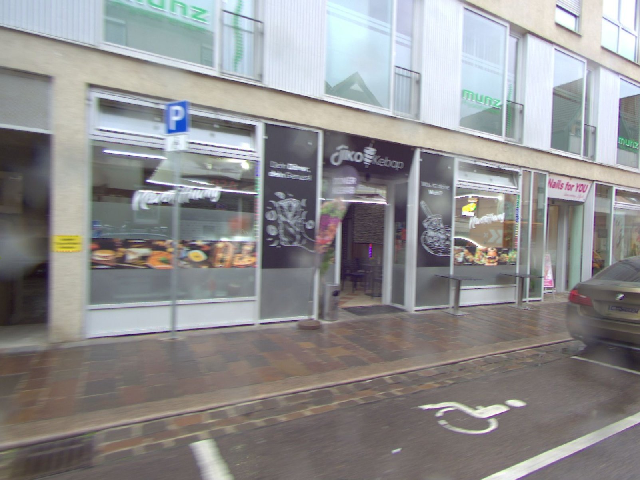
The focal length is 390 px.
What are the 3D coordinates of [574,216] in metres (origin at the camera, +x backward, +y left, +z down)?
(-11.15, -7.53, -0.68)

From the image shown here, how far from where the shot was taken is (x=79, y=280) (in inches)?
207

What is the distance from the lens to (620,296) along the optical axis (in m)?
4.81

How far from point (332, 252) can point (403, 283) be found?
167cm

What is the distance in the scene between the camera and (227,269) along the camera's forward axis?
20.3 ft

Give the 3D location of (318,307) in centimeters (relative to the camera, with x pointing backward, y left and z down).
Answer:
(-715, 2, 118)

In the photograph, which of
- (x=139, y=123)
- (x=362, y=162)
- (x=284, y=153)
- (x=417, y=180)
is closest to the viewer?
(x=139, y=123)

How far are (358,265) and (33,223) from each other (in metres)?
8.64

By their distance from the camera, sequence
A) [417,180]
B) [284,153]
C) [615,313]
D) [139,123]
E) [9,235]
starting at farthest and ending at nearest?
[9,235]
[417,180]
[284,153]
[139,123]
[615,313]

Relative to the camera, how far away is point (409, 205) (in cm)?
783

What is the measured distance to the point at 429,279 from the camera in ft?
26.3

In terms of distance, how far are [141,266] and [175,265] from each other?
1.42 feet

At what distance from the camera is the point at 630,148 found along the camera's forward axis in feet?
38.2

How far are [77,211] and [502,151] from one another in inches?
326

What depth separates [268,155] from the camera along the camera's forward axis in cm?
640

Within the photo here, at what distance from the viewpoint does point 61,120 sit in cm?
511

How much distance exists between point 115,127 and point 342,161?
3449mm

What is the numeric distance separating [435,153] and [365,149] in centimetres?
185

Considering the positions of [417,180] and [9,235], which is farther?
[9,235]

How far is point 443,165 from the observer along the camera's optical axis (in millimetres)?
8024

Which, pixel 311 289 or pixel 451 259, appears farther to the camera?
pixel 451 259

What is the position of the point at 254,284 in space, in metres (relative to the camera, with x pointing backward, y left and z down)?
(-6.29, 1.02, 0.67)
